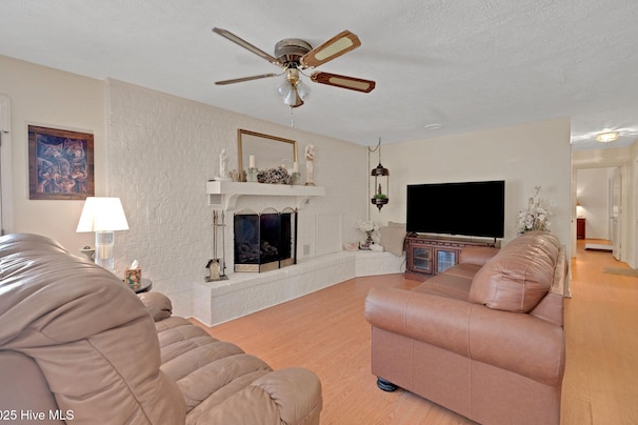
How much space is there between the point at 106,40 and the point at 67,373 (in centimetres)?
230

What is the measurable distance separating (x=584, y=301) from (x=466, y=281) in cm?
226

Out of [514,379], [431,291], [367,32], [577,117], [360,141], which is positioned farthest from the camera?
[360,141]

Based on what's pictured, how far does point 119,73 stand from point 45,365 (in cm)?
273

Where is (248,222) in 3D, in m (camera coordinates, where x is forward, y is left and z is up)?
(3.86, 0.89, -0.13)

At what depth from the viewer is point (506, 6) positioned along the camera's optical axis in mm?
1751

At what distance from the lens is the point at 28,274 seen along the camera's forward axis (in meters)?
0.67

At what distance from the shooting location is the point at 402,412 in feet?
6.22

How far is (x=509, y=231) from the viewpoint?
454 centimetres

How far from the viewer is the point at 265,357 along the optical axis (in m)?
2.55

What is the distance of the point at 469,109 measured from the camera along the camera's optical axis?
144 inches

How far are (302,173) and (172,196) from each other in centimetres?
205

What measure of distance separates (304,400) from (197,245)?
2692 millimetres

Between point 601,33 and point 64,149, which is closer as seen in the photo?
point 601,33

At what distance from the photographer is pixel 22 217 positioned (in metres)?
2.35

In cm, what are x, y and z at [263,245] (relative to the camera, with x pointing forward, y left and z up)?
(397, 73, -43)

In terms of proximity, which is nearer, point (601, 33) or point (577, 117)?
point (601, 33)

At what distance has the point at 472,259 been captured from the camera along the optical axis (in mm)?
3706

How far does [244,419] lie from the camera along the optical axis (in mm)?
969

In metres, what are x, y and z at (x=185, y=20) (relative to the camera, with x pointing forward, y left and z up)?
(1.85, 0.82, 1.17)

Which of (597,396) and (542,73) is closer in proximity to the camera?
(597,396)

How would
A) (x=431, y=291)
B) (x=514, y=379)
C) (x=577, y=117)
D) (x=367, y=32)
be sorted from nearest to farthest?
(x=514, y=379) < (x=367, y=32) < (x=431, y=291) < (x=577, y=117)

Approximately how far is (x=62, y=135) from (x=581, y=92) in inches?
189
